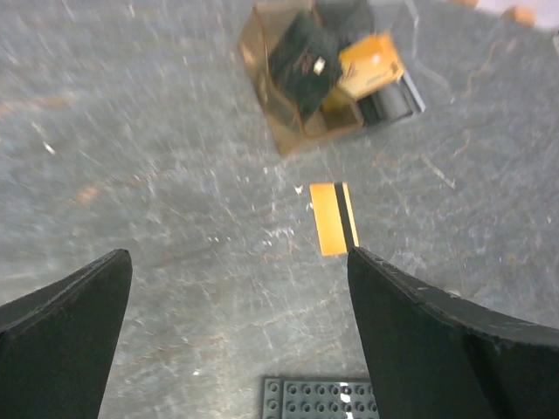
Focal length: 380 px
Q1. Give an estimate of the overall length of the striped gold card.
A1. 86 mm

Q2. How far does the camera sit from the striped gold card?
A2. 451 mm

